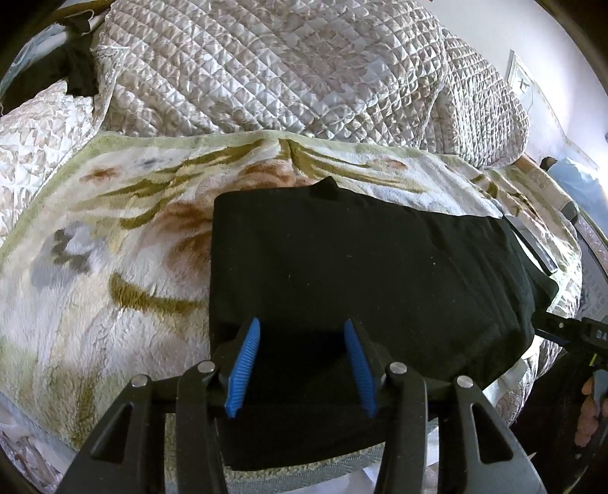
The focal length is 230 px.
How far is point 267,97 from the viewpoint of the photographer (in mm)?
391

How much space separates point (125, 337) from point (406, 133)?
68.6cm

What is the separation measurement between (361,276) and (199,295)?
11.0 centimetres

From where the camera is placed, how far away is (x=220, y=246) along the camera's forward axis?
156 mm

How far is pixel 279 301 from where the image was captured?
0.441 feet

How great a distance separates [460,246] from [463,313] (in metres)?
0.096

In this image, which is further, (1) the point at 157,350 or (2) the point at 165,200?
(2) the point at 165,200

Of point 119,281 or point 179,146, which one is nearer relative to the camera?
point 119,281

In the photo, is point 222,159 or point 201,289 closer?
point 201,289

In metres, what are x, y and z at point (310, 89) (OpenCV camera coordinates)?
(0.021, -0.366, 0.400)

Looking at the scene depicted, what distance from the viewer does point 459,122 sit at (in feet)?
1.564

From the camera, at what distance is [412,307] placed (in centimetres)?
14.7

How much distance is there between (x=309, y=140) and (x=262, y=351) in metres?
0.406

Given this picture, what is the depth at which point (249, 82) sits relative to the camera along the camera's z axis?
0.365 metres

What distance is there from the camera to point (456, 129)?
0.495 m

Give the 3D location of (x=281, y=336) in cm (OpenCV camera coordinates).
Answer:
(-1.0, 4.0, 12.2)

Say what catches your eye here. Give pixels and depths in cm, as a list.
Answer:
- shiny quilted beige bedspread (265,68): 35.7 cm

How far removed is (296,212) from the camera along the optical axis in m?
0.189
